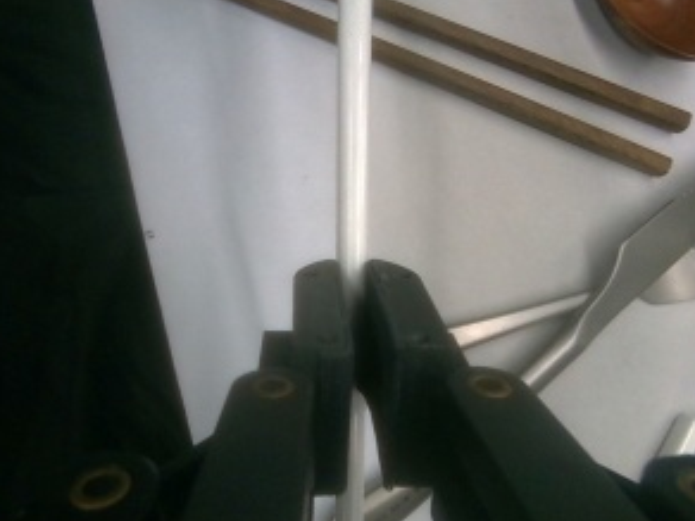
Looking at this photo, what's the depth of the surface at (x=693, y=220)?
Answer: I'd say 18.9 cm.
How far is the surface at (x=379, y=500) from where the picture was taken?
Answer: The depth is 17.0 cm.
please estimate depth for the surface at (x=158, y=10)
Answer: Roughly 16.9 cm.
